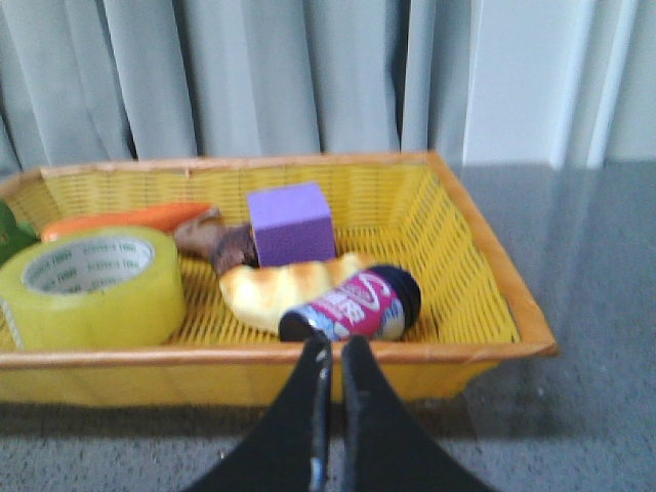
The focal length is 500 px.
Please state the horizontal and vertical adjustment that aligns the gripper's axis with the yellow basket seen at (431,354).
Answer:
Move the gripper 4.3 centimetres right and 5.2 centimetres down.
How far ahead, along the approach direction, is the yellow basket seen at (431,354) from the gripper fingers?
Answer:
Something like 8.4 centimetres.
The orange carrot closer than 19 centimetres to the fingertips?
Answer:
No
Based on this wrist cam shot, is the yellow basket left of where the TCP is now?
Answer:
No
